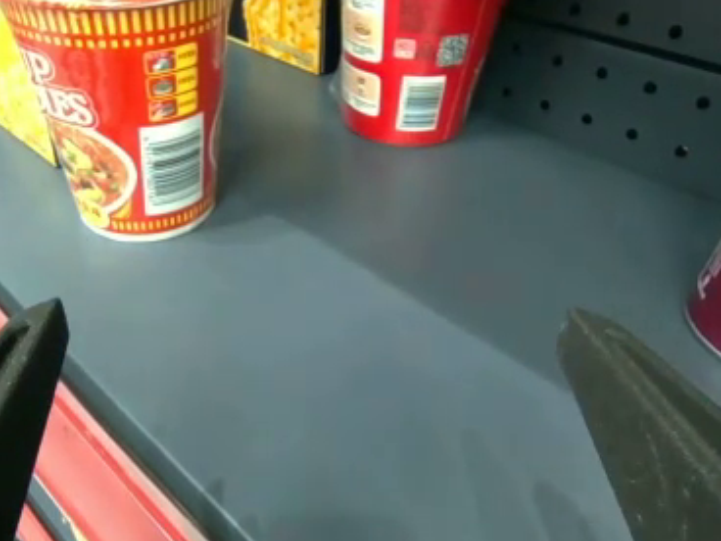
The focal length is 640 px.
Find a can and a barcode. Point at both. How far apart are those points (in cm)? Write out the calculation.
Can: pixel (420, 32), depth ≈ 28.9 cm
Barcode: pixel (420, 87), depth ≈ 30.4 cm
Offset across the image ≈ 1.9 cm
Depth offset = 30.4 − 28.9 = 1.5 cm
Distance = √(offset across the image² + depth offset²) = √(1.9² + 1.5²) = 2.4 cm
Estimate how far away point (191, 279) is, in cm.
24.7
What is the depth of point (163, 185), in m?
0.252
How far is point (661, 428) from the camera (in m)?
0.091
